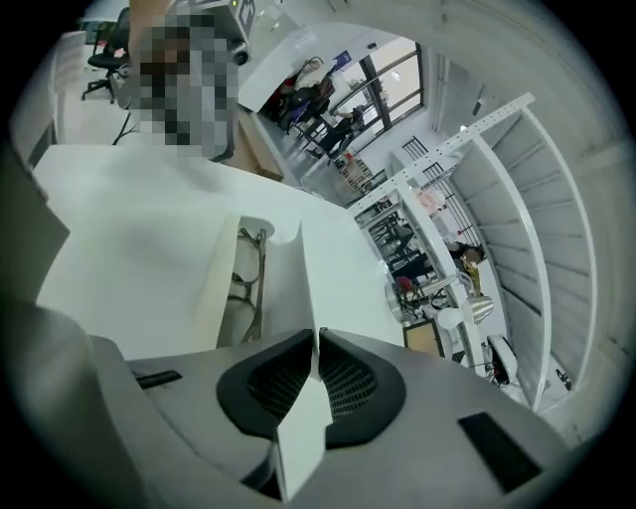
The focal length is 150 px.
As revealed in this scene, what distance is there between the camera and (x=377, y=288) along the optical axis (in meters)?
0.43

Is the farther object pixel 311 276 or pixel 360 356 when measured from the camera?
pixel 311 276

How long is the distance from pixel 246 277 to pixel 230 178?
0.17m

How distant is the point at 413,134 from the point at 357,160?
2549 millimetres

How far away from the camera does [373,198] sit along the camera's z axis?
0.61 metres

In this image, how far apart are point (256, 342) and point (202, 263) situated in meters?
0.10

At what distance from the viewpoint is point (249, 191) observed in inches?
8.62

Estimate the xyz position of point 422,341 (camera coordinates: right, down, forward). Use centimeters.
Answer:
(31.2, 26.2, 35.4)

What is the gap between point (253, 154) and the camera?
141.8 cm

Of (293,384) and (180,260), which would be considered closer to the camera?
(293,384)

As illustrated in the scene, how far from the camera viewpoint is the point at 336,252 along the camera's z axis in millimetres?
345

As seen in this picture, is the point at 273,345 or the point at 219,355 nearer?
the point at 219,355

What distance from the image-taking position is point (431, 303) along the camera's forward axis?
1034mm

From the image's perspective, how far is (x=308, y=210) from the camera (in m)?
0.34

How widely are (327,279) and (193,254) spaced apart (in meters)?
0.20

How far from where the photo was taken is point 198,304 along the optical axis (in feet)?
0.34

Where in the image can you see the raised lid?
(302, 287)

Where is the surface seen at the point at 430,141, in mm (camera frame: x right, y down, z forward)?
(3958, -3926, 3778)
